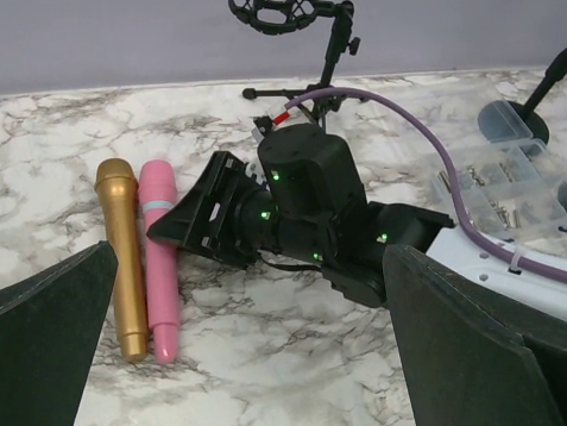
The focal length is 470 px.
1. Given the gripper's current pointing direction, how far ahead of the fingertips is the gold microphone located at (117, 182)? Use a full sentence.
To be level with the gold microphone located at (117, 182), the gripper must still advance 273 mm.
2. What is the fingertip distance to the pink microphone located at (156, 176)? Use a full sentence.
Measured at the fingertips, my distance to the pink microphone located at (156, 176) is 419 mm.
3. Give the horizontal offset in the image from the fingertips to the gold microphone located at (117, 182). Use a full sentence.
Measured left/right from the fingertips, the gold microphone located at (117, 182) sits 170 mm left.
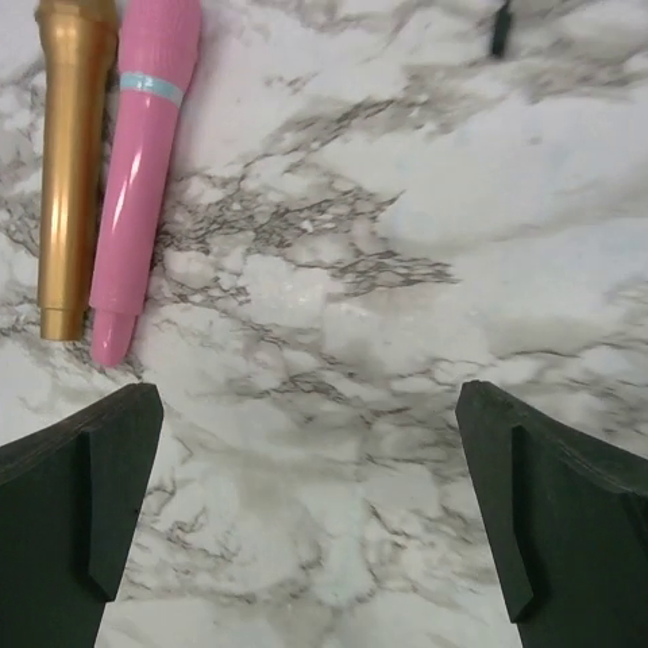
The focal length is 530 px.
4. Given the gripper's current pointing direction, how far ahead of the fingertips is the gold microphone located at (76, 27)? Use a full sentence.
To be level with the gold microphone located at (76, 27), the gripper must still advance 265 mm.
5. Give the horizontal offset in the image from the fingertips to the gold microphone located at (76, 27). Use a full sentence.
Measured left/right from the fingertips, the gold microphone located at (76, 27) sits 147 mm left.
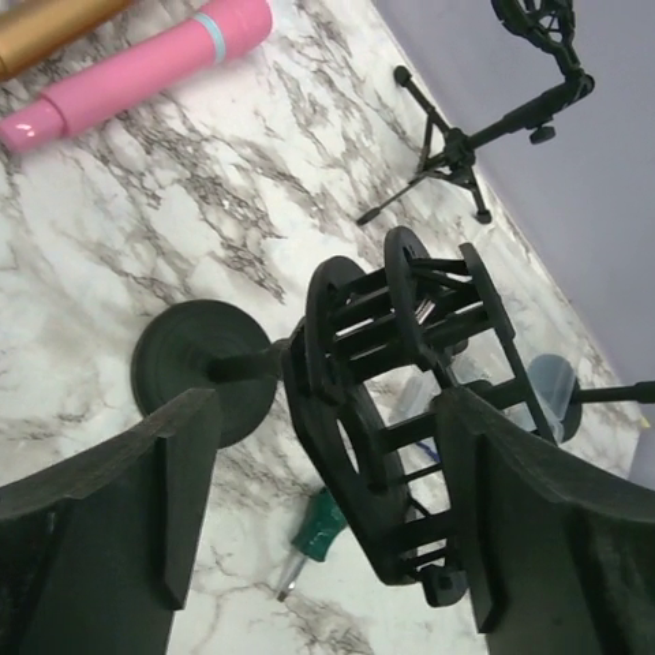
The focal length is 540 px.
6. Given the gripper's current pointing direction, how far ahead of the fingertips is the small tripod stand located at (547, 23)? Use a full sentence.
To be level with the small tripod stand located at (547, 23), the gripper must still advance 386 mm.
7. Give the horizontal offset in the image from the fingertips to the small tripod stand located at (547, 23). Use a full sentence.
Measured left/right from the fingertips, the small tripod stand located at (547, 23) sits 170 mm right.
